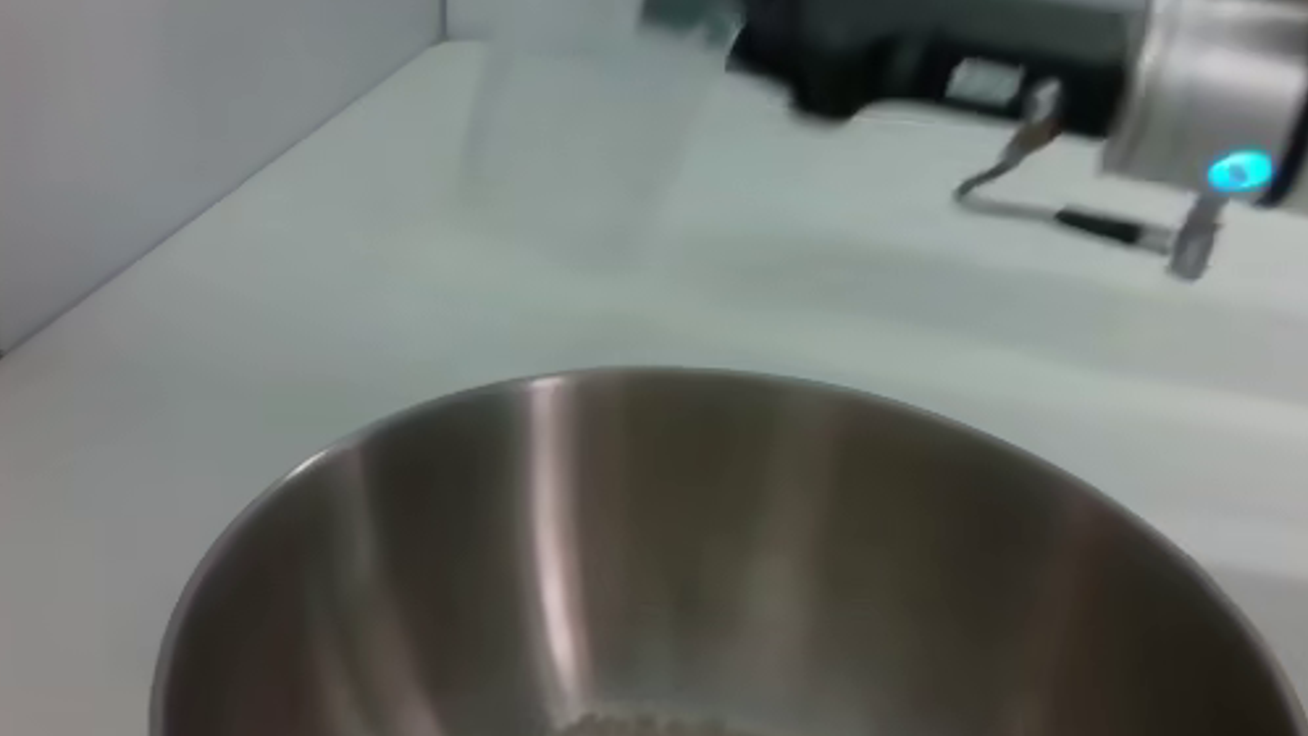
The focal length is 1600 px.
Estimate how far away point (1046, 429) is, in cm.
55.1
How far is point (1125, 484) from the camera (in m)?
0.522
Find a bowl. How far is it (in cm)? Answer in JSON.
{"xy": [542, 519], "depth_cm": 41.5}
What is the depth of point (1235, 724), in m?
0.318
